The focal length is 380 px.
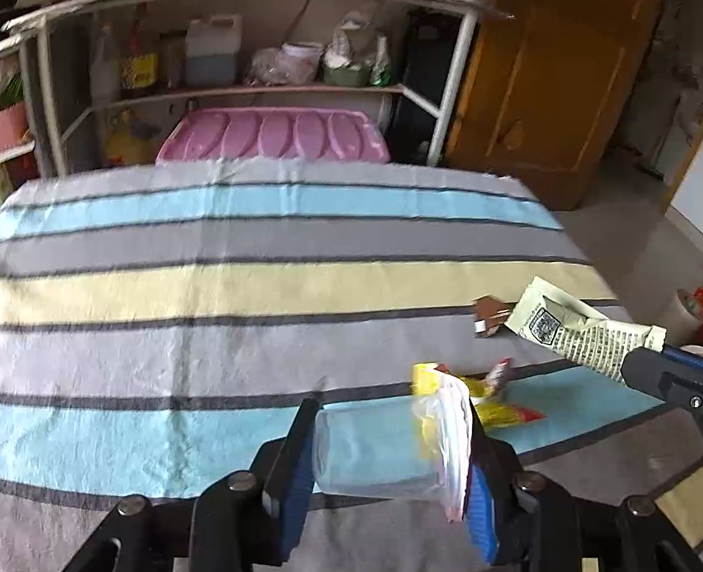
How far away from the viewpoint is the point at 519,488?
0.069 meters

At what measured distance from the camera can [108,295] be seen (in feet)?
0.688

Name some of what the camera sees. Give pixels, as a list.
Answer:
- clear plastic cup [384,454]

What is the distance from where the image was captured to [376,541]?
0.132m

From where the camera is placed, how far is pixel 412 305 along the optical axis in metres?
0.236

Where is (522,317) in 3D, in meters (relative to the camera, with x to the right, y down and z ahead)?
(0.077, 0.014, 0.161)

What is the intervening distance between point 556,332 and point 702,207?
8.697ft

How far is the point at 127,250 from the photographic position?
0.242 metres

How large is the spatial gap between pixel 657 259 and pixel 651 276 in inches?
9.80

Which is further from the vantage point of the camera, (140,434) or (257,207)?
(257,207)

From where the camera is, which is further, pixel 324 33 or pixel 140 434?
pixel 324 33

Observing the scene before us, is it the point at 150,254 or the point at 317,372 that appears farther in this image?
the point at 150,254

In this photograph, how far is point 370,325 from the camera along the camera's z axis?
220 millimetres

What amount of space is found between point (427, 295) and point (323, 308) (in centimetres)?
6.9

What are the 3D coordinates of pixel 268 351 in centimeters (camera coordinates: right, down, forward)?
(-4.4, 3.4, 19.8)

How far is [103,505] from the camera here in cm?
12.2

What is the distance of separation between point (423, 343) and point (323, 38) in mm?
1221

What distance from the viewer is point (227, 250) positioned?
0.253 metres
